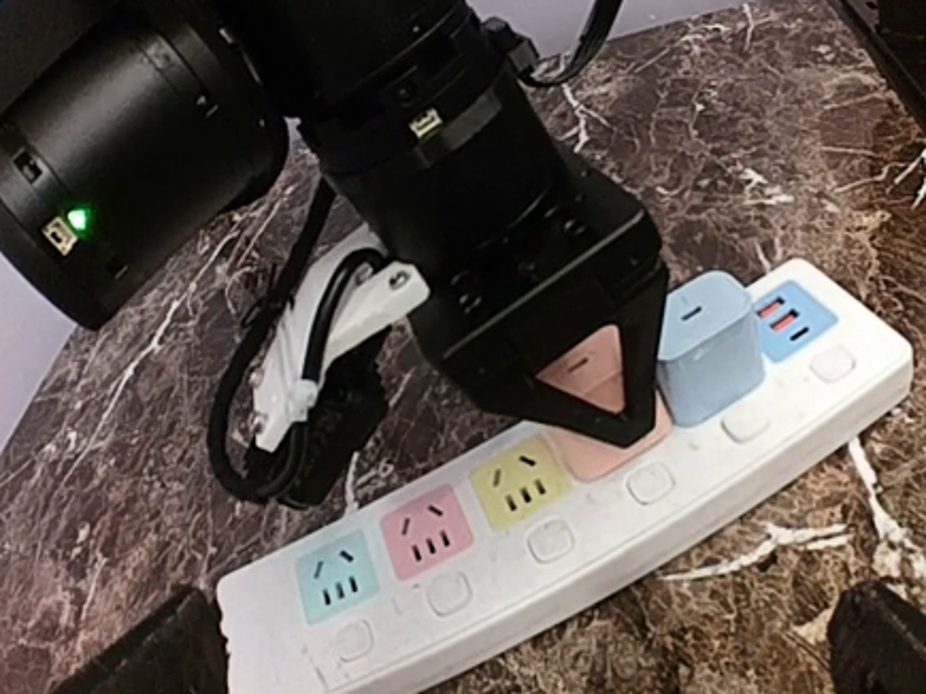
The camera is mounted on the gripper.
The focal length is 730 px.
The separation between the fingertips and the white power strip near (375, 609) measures 184 millimetres.
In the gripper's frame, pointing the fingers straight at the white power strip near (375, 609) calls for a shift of 58 millimetres to the left and 136 millimetres down.
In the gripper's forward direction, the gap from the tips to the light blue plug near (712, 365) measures 150 millimetres.
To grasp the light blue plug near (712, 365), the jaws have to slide right.
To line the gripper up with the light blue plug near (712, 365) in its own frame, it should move 64 millimetres to the right and 51 millimetres down.
